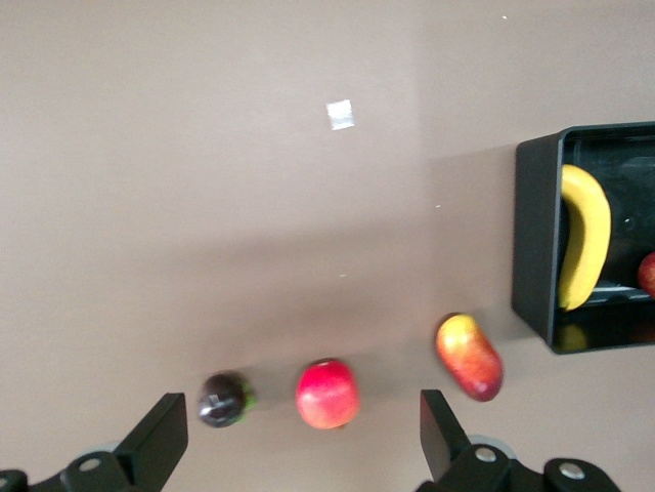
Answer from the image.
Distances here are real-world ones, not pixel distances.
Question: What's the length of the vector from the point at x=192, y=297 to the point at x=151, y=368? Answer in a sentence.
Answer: They're about 11.2 cm apart.

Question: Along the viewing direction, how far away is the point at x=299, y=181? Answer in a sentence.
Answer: It's about 46.9 cm away.

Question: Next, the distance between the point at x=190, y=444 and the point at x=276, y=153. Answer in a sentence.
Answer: I'd say 40.5 cm.

